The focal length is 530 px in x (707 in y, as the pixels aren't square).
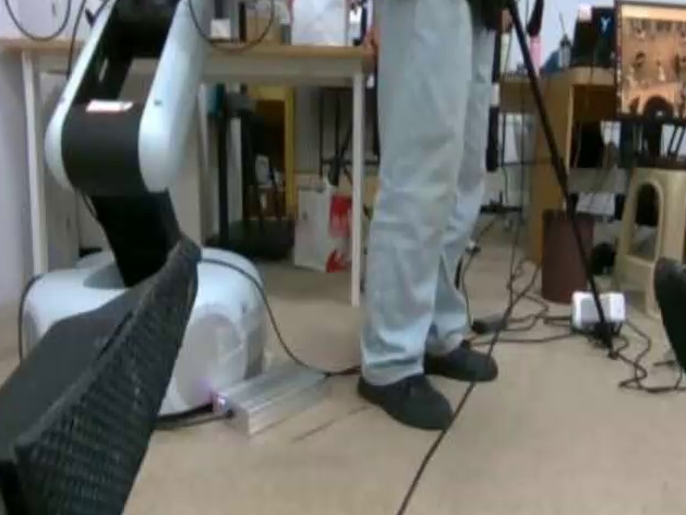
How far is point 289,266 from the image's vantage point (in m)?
2.57

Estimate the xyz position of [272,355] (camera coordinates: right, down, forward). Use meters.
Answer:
(-0.205, 0.216, 1.578)

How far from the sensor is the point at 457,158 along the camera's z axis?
3.751 ft

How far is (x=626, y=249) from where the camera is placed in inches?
79.78

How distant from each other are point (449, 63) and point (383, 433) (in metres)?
0.61

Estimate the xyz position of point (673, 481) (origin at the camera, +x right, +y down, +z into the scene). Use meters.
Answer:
(0.645, 0.328, 0.971)

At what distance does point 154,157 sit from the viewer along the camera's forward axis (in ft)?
3.68

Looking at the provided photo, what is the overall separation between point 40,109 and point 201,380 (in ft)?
3.99

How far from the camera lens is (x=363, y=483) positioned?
99.9cm

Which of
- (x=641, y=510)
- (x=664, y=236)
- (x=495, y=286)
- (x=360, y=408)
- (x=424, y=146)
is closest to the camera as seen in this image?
(x=641, y=510)

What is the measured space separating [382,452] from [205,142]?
1.72m

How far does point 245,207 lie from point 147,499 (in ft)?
7.00

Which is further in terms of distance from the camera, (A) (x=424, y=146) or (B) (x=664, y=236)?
(B) (x=664, y=236)

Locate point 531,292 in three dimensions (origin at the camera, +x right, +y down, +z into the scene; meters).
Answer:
(0.784, 0.110, 2.146)

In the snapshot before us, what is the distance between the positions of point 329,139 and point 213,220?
4.717 ft

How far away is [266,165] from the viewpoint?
3.57m

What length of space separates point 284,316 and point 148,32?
84.0cm

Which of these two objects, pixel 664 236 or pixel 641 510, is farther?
pixel 664 236

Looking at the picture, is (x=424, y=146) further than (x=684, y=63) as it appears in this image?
No

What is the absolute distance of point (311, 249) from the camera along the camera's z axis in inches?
95.89

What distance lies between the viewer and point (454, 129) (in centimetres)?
111.9

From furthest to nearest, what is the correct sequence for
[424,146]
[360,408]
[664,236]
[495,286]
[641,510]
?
[495,286] > [664,236] > [360,408] > [424,146] > [641,510]

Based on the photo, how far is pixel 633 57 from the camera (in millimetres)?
1842
